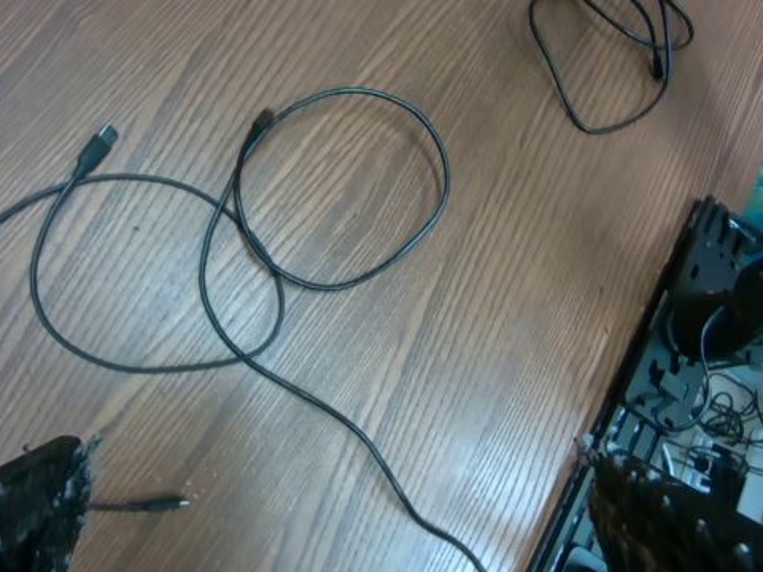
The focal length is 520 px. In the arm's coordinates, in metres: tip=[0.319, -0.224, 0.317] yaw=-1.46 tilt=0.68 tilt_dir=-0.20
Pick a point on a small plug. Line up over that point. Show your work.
Small plug: at (99, 145)
Spot straight below the gripper: (244, 401)
Error right in the picture ≈ -0.122 m
Error up in the picture ≈ 0.196 m
Picture right, in the arm's axes = (cos(yaw), sin(yaw)) = (cos(-1.46), sin(-1.46)) = (0.111, -0.994)
Picture up, in the arm's axes = (-sin(yaw), cos(yaw)) = (0.994, 0.111)
Move = error right × picture right + error up × picture up = -0.122 × (0.111, -0.994) + 0.196 × (0.994, 0.111) = (0.181, 0.143) m
New position = tip + move = (0.319, -0.224) + (0.181, 0.143) = (0.500, -0.081) m
Length of the move = √(0.181² + 0.143²) = 0.231 m
Already lined up (within 0.02 m)? 0.231 ≥ 0.02, so no
